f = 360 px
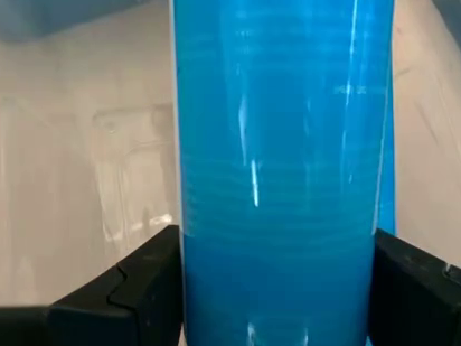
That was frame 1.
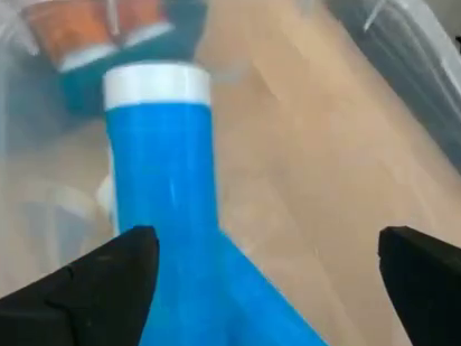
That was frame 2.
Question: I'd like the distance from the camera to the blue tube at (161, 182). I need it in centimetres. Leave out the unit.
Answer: 14.1

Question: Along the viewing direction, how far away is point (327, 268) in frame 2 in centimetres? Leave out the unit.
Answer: 25.5

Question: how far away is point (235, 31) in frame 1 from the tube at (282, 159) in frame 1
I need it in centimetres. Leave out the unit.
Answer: 2.4

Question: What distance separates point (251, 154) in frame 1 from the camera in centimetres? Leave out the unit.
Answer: 6.6

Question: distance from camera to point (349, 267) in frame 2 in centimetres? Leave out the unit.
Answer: 25.8

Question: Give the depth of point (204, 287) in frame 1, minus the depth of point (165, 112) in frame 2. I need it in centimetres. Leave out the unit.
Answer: -7.0

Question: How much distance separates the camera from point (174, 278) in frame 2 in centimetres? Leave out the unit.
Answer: 13.6

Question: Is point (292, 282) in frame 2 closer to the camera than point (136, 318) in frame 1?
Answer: No

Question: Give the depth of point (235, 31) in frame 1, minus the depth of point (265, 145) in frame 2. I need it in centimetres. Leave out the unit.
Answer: -22.9

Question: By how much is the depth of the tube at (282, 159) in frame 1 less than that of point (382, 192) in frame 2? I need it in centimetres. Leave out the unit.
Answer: 22.2

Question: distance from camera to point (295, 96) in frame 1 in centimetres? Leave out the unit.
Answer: 6.3

